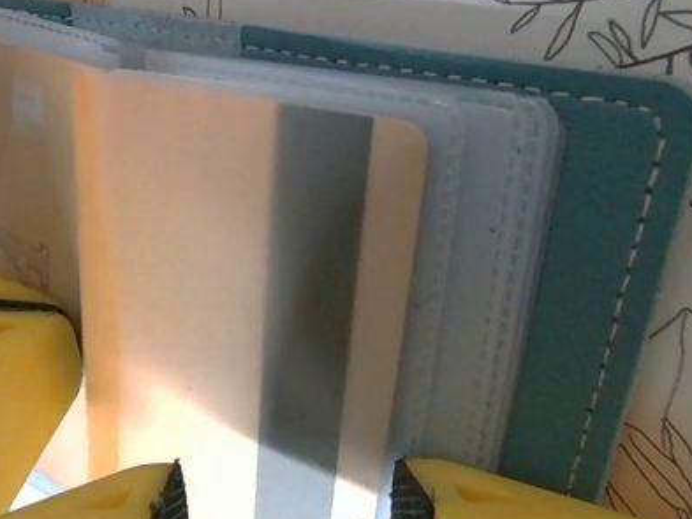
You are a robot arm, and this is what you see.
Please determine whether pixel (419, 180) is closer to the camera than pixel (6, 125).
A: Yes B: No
A
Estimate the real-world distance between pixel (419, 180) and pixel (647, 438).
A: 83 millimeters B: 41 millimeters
B
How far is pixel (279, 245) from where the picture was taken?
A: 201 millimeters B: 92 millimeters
B
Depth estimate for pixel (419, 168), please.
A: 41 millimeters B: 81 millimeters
B
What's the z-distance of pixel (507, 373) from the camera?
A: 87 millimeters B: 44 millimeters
A
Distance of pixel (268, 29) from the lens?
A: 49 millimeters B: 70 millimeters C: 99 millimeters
C
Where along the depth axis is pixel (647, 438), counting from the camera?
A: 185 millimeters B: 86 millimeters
B
